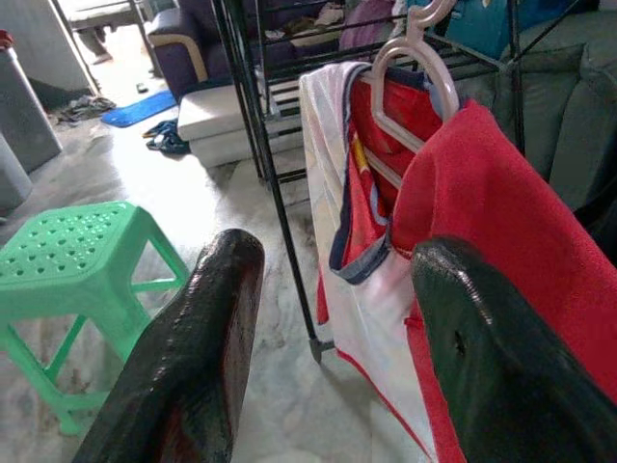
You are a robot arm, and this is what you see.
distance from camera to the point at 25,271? About 0.675 m.
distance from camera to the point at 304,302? About 0.857 m.
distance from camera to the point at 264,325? About 1.016 m.
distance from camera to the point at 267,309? About 1.054 m.
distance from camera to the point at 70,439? About 0.850 m.
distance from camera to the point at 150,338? About 0.061 m.
